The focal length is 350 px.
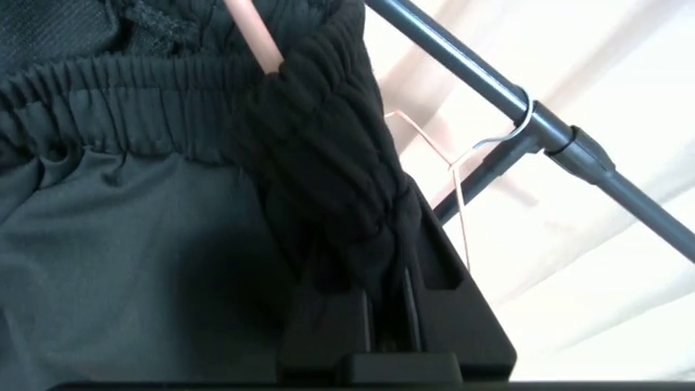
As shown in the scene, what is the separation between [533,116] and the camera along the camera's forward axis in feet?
1.181

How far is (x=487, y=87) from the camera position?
36.5cm

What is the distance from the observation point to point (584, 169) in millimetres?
375

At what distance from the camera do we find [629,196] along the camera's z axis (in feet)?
1.277

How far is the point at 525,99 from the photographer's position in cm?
35.6

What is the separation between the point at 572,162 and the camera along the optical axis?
0.374 metres

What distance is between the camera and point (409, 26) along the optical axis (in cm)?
36.1

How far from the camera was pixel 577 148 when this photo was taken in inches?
14.34
